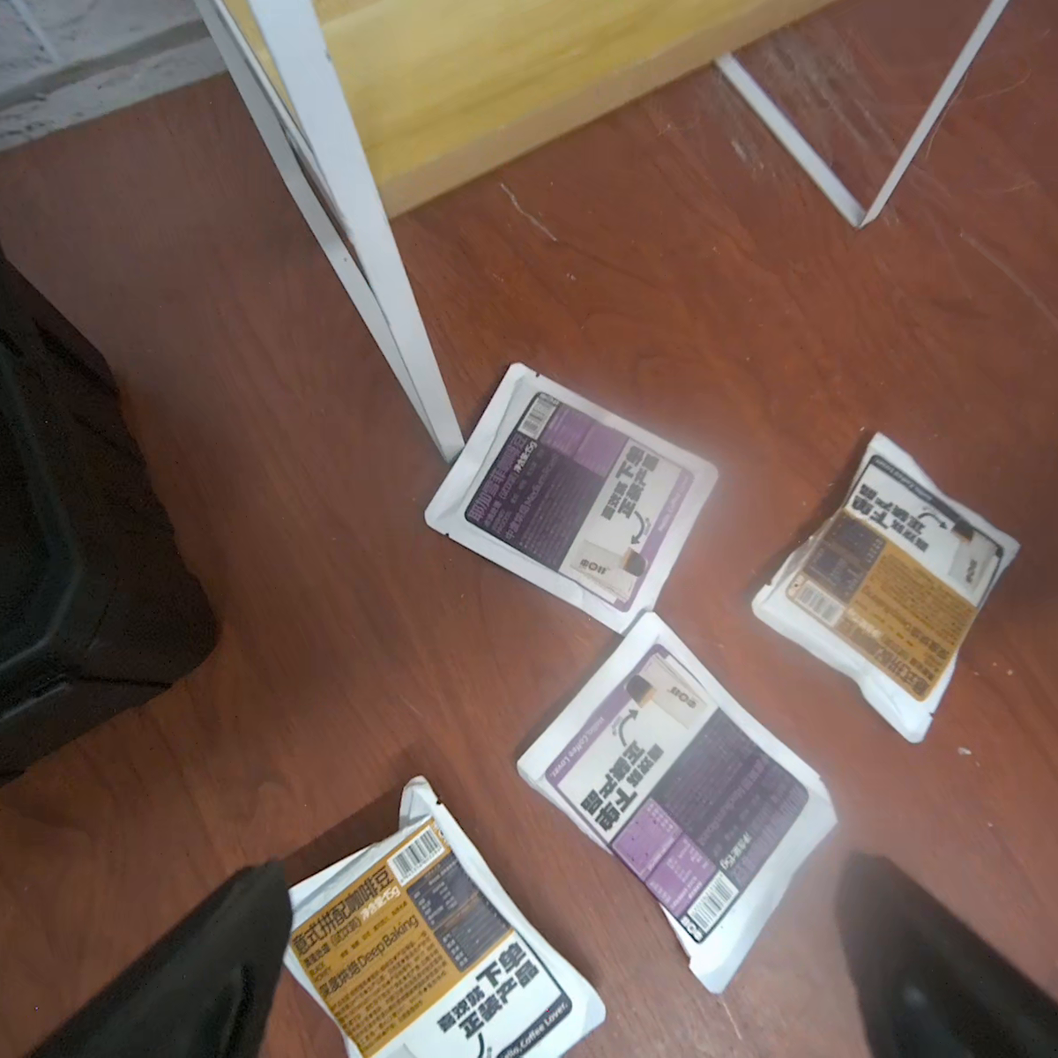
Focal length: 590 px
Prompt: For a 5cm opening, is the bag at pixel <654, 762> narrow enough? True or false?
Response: false

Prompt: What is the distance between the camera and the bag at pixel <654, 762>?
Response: approximately 268mm

